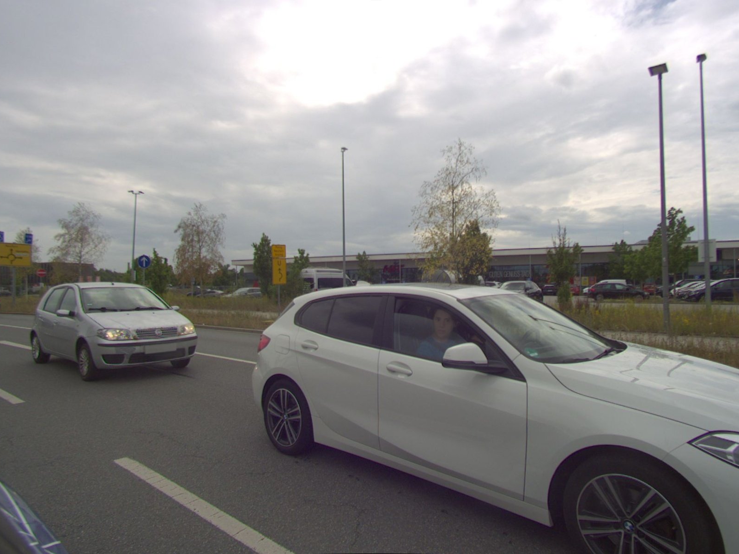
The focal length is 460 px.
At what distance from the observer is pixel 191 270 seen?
28.8m

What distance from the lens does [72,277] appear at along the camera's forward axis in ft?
124

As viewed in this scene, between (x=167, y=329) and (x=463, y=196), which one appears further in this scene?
(x=463, y=196)

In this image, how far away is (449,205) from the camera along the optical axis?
18.3 metres

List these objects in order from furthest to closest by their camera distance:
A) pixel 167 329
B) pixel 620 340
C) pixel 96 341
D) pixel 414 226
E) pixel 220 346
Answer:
pixel 414 226 > pixel 220 346 > pixel 167 329 > pixel 96 341 > pixel 620 340

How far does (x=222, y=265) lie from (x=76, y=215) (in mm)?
17626

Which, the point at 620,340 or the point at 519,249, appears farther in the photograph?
the point at 519,249

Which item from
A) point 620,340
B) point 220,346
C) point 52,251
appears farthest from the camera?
point 52,251

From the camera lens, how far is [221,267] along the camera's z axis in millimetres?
29863

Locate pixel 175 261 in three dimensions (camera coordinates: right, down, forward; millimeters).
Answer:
(-12147, -922, 29110)

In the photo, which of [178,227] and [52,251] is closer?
[178,227]

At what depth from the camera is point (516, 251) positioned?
6408 cm

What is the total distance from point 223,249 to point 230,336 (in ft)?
60.7

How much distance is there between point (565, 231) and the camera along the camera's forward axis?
21354mm

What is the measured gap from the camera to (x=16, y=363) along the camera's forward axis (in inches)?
347

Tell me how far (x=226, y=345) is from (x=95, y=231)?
1320 inches

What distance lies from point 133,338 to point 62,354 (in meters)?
1.75

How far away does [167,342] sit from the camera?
23.5 feet

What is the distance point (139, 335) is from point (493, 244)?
1433 centimetres

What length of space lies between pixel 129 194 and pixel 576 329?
158 feet

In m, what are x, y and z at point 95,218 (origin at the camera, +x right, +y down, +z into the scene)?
(-23.04, -4.84, 39.30)

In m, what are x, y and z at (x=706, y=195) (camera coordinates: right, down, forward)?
(13.64, -3.19, 18.34)

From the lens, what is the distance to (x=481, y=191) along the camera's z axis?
61.3ft
